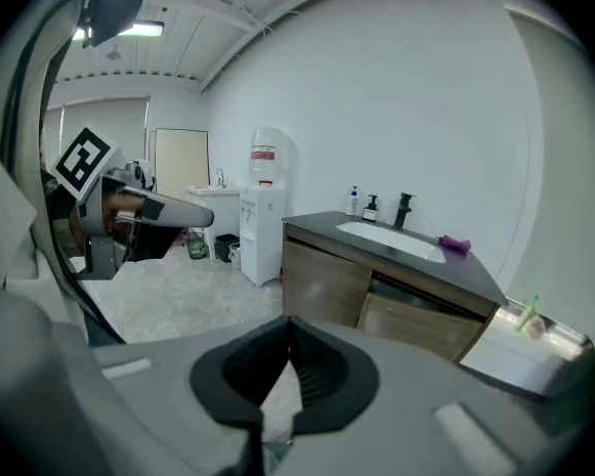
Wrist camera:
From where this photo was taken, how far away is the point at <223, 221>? 1.739m
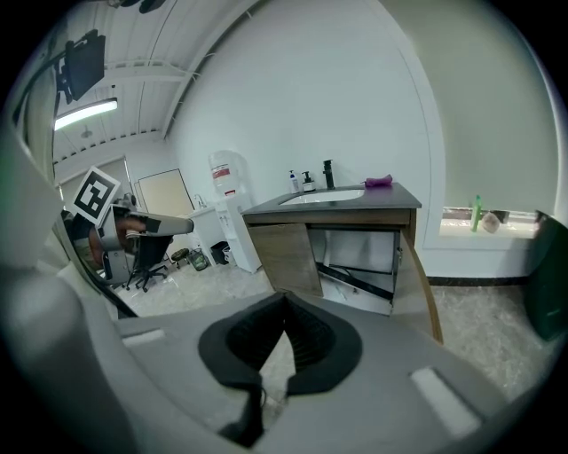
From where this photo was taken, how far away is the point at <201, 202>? 2.073m
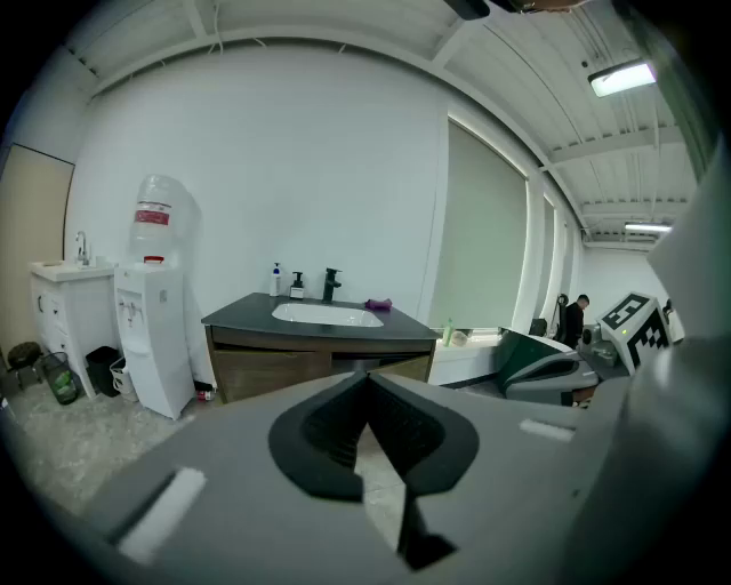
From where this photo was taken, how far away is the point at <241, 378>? 0.441m
